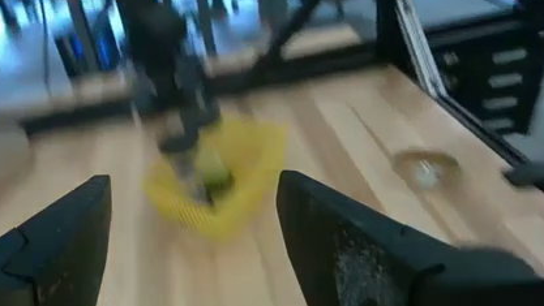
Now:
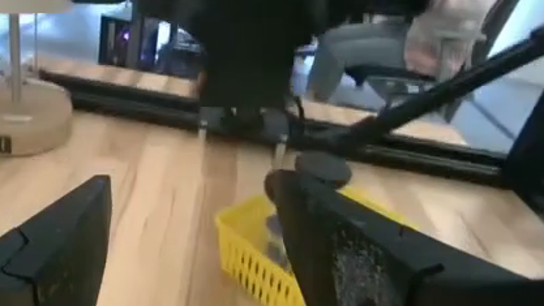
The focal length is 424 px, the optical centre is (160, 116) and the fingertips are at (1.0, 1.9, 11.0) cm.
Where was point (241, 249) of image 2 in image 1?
[173, 201]
